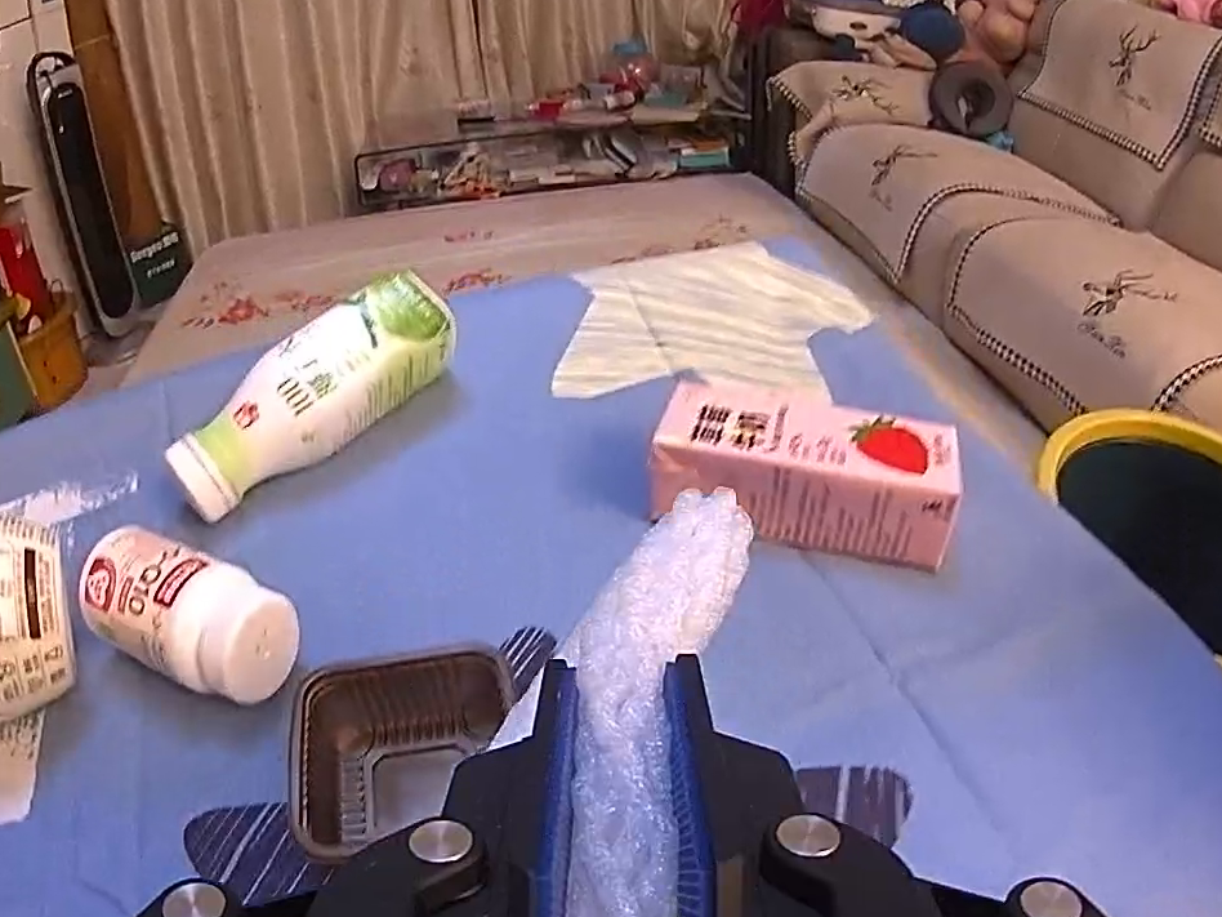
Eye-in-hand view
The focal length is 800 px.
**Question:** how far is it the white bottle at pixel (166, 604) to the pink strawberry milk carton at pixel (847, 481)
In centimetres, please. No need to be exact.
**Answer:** I'd say 24 cm.

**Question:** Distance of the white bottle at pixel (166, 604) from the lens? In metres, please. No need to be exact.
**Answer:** 0.23 m or so.

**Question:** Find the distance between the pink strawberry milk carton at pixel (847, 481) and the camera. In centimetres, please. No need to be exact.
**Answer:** Close to 28 cm.

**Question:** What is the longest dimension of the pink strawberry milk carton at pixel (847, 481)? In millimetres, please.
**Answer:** It measures roughly 118 mm.

